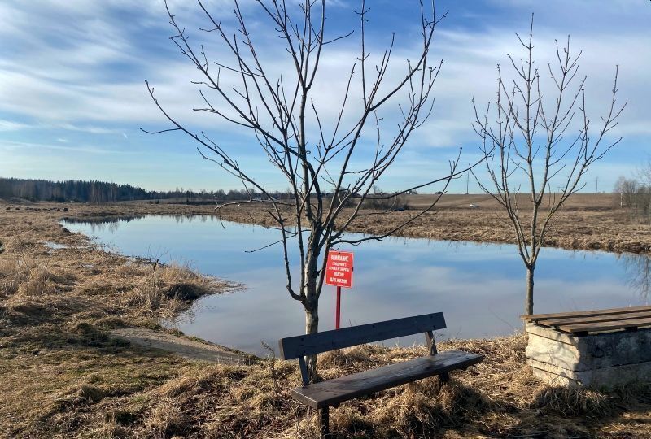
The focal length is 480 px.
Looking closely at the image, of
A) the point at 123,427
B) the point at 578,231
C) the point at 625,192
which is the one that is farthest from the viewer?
the point at 625,192

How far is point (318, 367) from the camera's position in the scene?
530cm

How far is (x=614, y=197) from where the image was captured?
60.8 m

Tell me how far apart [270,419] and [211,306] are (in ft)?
29.8

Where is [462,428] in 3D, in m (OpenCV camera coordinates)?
(1.03, 1.58, 3.64)

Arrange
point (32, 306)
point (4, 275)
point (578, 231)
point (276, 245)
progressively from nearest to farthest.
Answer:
point (32, 306) → point (4, 275) → point (276, 245) → point (578, 231)

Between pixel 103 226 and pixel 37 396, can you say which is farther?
pixel 103 226

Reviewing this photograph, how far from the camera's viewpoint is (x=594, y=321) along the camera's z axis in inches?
170

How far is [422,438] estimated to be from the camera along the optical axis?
3.50m

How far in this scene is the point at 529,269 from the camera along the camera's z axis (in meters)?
5.93

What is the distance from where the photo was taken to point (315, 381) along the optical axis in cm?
439

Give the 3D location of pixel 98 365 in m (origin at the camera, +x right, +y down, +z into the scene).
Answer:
(-2.77, 1.78, 5.91)

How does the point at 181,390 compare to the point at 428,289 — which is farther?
the point at 428,289

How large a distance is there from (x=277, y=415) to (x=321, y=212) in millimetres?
1660

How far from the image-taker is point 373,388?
3.45 metres

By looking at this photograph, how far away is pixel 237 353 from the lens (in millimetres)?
7648

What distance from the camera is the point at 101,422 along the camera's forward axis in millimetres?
3893

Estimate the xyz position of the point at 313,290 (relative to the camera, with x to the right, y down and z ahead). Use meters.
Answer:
(-0.10, 0.60, 4.07)

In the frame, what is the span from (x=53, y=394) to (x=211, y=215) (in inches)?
2547

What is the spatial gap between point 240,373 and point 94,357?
8.65ft

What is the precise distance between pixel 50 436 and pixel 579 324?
171 inches

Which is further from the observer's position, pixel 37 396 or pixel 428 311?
pixel 428 311

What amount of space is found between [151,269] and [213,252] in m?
8.44
